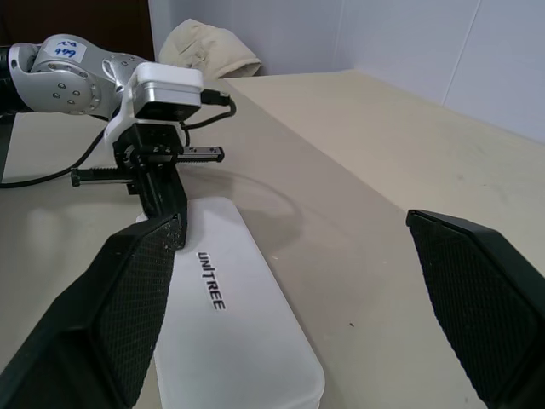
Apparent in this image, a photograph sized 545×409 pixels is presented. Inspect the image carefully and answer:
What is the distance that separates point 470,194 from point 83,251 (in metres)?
0.435

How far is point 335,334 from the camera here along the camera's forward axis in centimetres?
23.7

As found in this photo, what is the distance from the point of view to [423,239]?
93 mm

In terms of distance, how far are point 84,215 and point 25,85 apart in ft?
0.411

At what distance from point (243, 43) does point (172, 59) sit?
23.3 centimetres

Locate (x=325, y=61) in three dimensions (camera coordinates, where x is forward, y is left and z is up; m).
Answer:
(0.878, -0.151, 0.373)

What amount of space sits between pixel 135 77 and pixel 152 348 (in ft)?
0.704

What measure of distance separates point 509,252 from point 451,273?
0.044 ft

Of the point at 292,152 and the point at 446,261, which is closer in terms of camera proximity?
the point at 446,261

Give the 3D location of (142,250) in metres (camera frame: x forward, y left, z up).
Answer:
(0.075, 0.028, -0.010)

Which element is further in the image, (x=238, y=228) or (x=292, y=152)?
(x=292, y=152)

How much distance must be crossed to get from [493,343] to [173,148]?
0.248 m

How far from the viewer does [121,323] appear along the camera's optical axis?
0.208ft

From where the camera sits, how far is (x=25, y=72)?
0.282 m

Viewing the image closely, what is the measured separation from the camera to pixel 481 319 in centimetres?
6.9

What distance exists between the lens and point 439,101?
675mm

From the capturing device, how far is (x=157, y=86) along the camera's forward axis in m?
0.230

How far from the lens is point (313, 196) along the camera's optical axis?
15.24 inches

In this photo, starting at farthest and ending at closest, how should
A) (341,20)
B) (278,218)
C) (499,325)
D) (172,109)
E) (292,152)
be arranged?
1. (341,20)
2. (292,152)
3. (278,218)
4. (172,109)
5. (499,325)

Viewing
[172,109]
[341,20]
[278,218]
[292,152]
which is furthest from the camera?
[341,20]

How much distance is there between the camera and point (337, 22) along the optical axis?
815 mm

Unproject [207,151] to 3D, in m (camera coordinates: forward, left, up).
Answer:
(0.306, 0.055, 0.048)

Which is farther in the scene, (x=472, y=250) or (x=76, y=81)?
(x=76, y=81)
